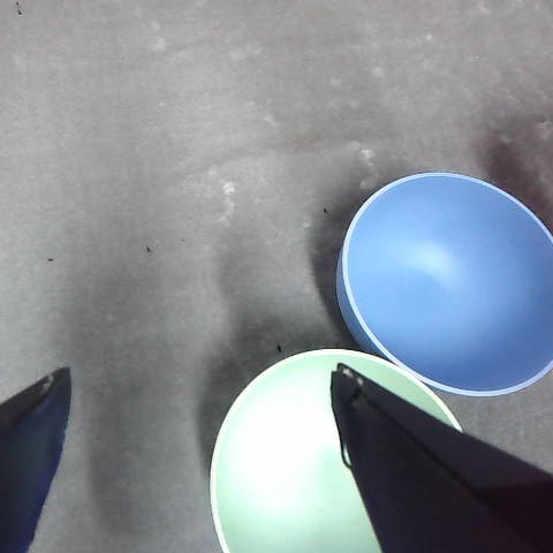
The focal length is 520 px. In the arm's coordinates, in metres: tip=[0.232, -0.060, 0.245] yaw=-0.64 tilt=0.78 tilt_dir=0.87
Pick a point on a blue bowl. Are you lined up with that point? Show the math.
Blue bowl: pixel (453, 282)
Going straight down, the gripper lands at: (182, 463)
Error right in the picture ≈ 0.200 m
Error up in the picture ≈ 0.125 m
Picture right, in the arm's axes = (cos(yaw), sin(yaw)) = (cos(-0.64), sin(-0.64)) = (0.802, -0.597)
Picture up, in the arm's axes = (-sin(yaw), cos(yaw)) = (0.597, 0.802)
Move = error right × picture right + error up × picture up = 0.200 × (0.802, -0.597) + 0.125 × (0.597, 0.802) = (0.235, -0.019) m
Goal = tip + move = (0.232, -0.060) + (0.235, -0.019) = (0.467, -0.079) m
Distance to move = √(0.235² + (-0.019)²) = 0.236 m
Lined up (within 0.02 m)? 0.236 ≥ 0.02, so no
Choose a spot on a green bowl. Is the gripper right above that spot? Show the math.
Green bowl: pixel (296, 462)
Going straight down, the gripper lands at: (182, 463)
Error right in the picture ≈ 0.076 m
Error up in the picture ≈ 0.000 m
Picture right, in the arm's axes = (cos(yaw), sin(yaw)) = (cos(-0.64), sin(-0.64)) = (0.802, -0.597)
Picture up, in the arm's axes = (-sin(yaw), cos(yaw)) = (0.597, 0.802)
Move = error right × picture right + error up × picture up = 0.076 × (0.802, -0.597) + 0.000 × (0.597, 0.802) = (0.061, -0.045) m
Goal = tip + move = (0.232, -0.060) + (0.061, -0.045) = (0.293, -0.105) m
Distance to move = √(0.061² + (-0.045)²) = 0.076 m
Lined up (within 0.02 m)? 0.076 ≥ 0.02, so no
